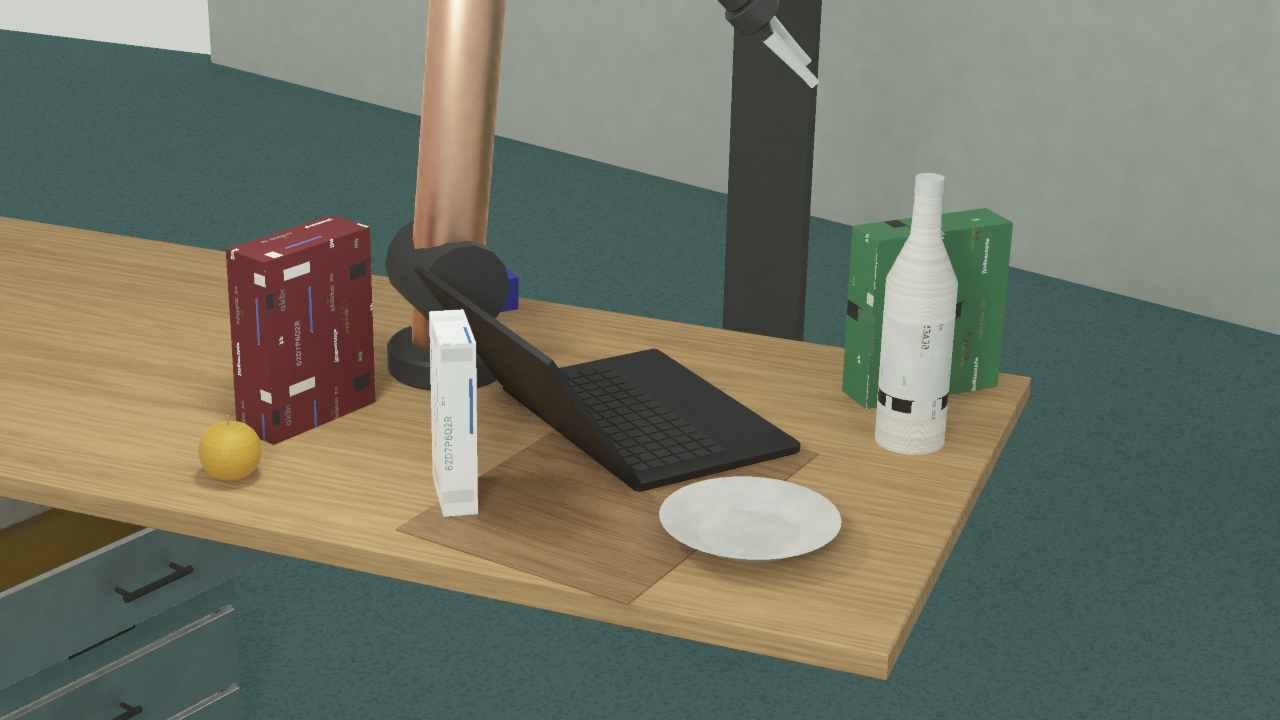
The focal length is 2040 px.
Say the depth of the box at pixel (301, 327). Use m. Reply in plain English. -> 2.18 m, roughly.
Order the laptop at pixel (628, 402) and the point at (762, 554) by distance to the camera: which is closest? Reply in plain English. -> Should be the point at (762, 554).
How far away does the point at (407, 527) sit from the point where this was shot? Use m. Reply in plain English. -> It's roughly 2.02 m from the lens.
Tell me how far into the scene the bottle at pixel (918, 332) sits, measured from the camera. Use m. Reply in plain English. -> Estimated at 2.15 m.
Tell me the distance from the viewpoint to the point at (247, 546). Use m. Reply in plain English. -> The point at (247, 546) sits about 2.04 m away.
